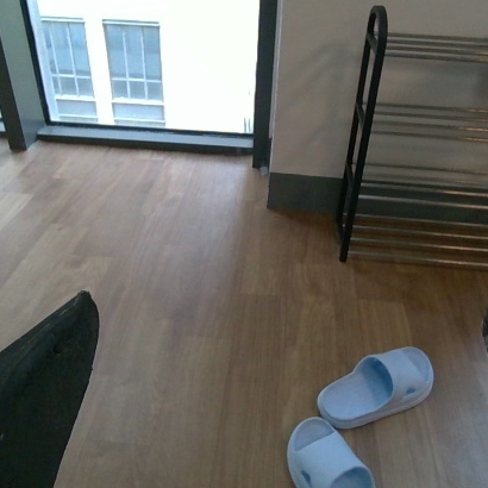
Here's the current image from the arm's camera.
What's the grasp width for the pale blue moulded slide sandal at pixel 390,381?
roughly 0.093 metres
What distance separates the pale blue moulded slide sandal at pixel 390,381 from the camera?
Close to 0.749 metres.
